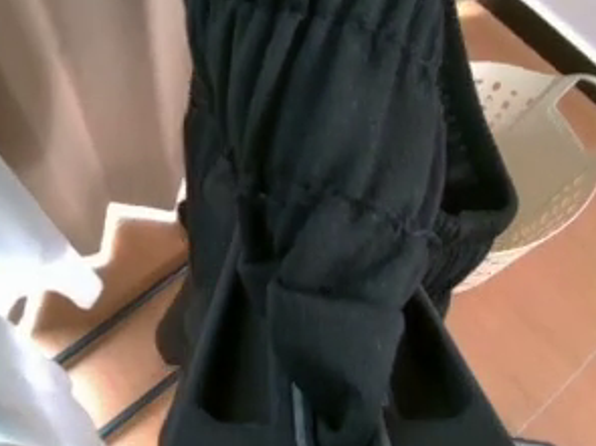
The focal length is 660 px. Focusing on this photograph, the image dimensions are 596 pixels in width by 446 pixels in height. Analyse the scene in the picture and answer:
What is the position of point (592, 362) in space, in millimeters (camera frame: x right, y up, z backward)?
(597, -283, -1355)

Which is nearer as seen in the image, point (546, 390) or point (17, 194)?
point (17, 194)

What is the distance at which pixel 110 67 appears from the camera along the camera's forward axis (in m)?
0.92

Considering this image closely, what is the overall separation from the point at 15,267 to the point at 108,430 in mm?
527

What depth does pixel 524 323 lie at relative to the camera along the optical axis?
137.8 cm

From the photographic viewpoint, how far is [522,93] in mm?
1265

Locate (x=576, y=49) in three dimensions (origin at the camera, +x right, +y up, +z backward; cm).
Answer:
(64.0, 40.0, -156.5)

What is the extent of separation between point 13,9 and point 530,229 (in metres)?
0.94

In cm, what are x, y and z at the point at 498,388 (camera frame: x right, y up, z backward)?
(39.5, -32.7, -131.0)

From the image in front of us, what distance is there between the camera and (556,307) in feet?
4.59

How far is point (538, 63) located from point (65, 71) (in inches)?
45.92

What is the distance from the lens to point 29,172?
876 millimetres

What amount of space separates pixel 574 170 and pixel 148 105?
74.8cm

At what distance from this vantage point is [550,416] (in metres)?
1.30

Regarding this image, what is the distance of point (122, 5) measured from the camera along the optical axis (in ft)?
2.67

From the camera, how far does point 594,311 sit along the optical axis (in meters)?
1.40

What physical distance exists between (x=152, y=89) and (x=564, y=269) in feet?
3.13

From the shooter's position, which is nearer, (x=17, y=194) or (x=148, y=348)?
(x=17, y=194)

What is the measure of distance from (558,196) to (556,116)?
0.486ft

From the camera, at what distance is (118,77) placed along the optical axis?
94.7 cm
